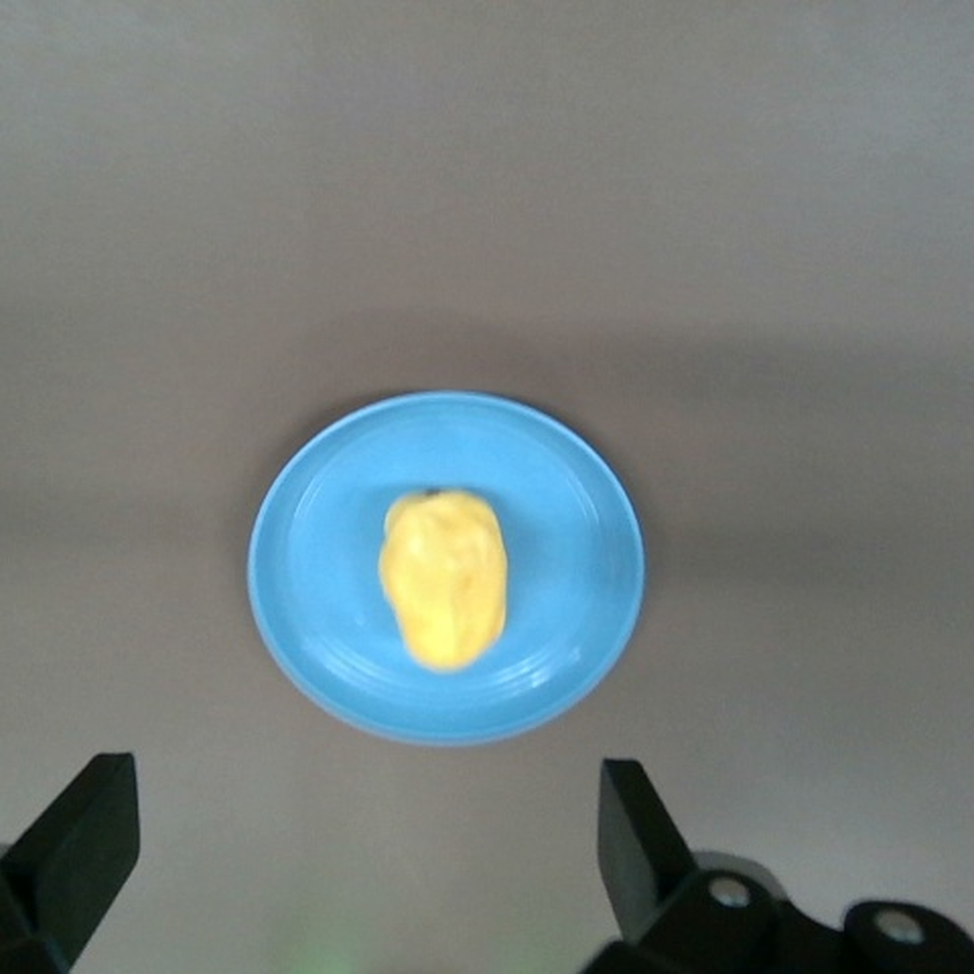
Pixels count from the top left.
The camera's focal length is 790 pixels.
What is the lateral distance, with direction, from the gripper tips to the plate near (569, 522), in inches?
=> 3.3 inches to the right
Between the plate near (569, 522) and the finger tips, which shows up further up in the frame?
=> The plate near (569, 522)
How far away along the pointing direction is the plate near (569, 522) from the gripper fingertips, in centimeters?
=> About 23.4 centimeters
